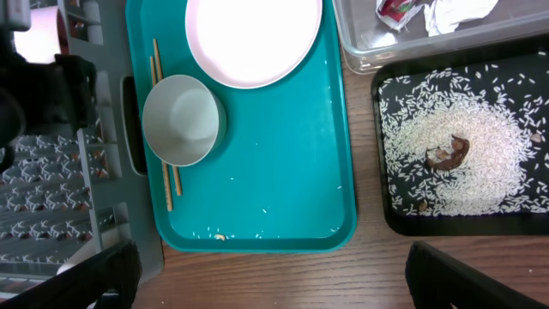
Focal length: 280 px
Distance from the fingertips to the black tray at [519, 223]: 332 mm.
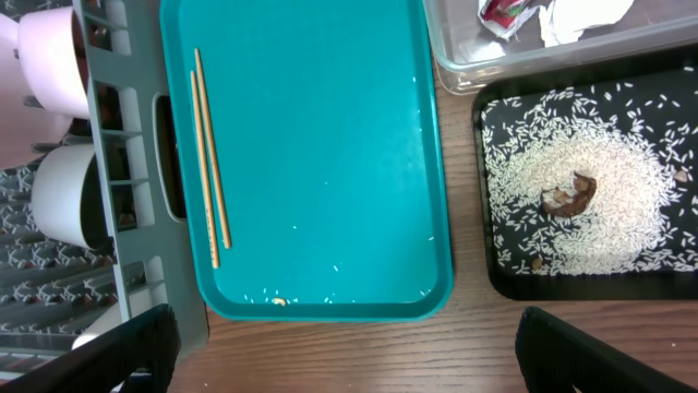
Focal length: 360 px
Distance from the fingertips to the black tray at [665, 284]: 335 mm.
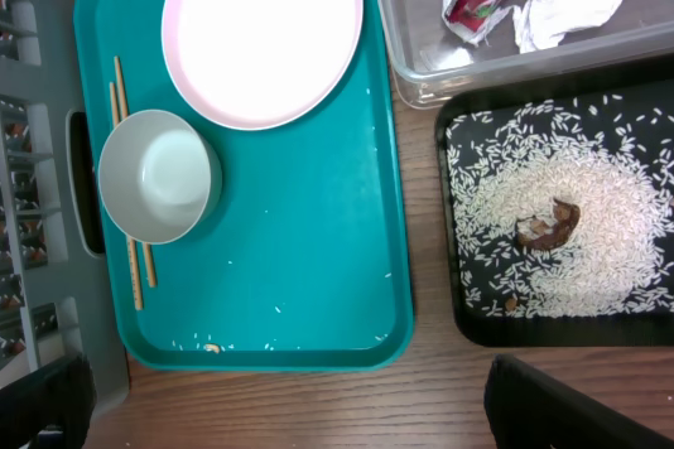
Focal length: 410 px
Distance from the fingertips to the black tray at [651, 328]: 332 mm.
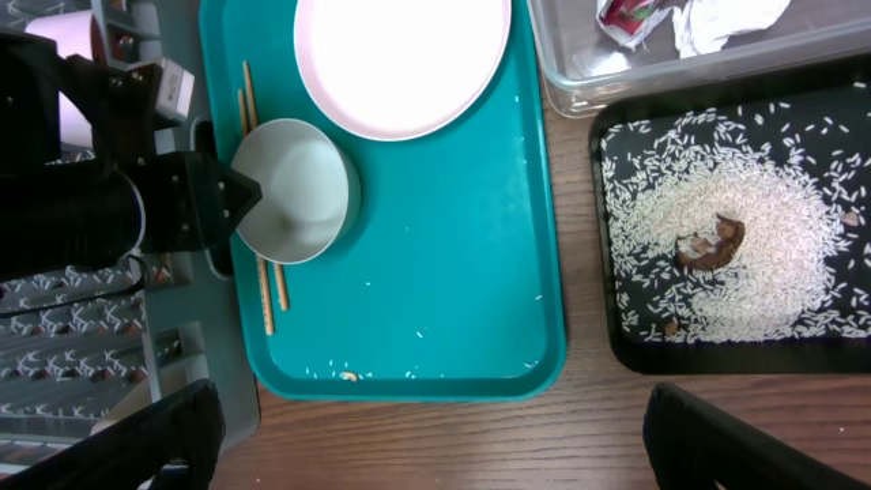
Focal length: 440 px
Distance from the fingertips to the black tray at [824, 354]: 332 mm.
